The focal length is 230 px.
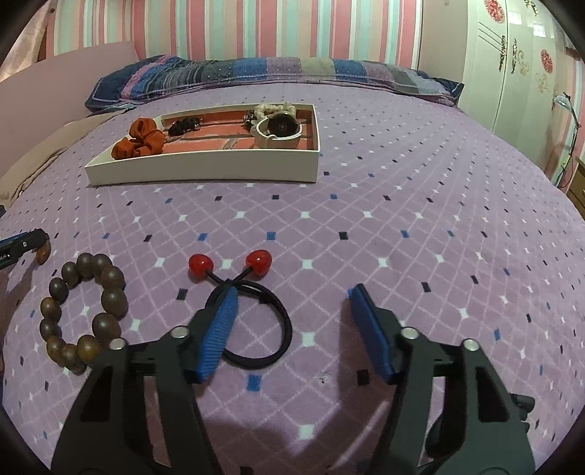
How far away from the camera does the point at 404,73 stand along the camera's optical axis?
97.0 cm

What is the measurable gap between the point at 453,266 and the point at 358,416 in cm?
13.2

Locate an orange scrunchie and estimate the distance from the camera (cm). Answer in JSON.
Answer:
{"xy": [141, 143], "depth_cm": 27.0}

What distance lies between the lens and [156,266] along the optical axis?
14.3 cm

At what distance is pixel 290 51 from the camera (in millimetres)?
1262

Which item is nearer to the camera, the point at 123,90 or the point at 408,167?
the point at 408,167

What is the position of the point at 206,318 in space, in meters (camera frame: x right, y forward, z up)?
(-0.035, 0.083, -0.035)

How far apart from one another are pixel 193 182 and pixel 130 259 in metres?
0.114

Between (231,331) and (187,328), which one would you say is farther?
(231,331)

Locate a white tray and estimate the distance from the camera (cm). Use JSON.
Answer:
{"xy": [205, 170], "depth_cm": 22.0}

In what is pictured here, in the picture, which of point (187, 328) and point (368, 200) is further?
point (368, 200)

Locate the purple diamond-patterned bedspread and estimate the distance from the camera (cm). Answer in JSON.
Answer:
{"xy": [402, 219], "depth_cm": 18.4}

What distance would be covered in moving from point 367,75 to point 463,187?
993 millimetres

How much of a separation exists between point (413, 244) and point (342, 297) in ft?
0.262

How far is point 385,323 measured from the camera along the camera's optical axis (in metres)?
0.080

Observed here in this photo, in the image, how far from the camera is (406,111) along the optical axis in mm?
566

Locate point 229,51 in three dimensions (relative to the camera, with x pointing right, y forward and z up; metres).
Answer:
(-0.468, 1.230, 1.344)

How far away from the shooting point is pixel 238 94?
661 mm

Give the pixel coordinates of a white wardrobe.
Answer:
(512, 62)

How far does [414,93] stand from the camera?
932mm

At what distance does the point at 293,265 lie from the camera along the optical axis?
147mm
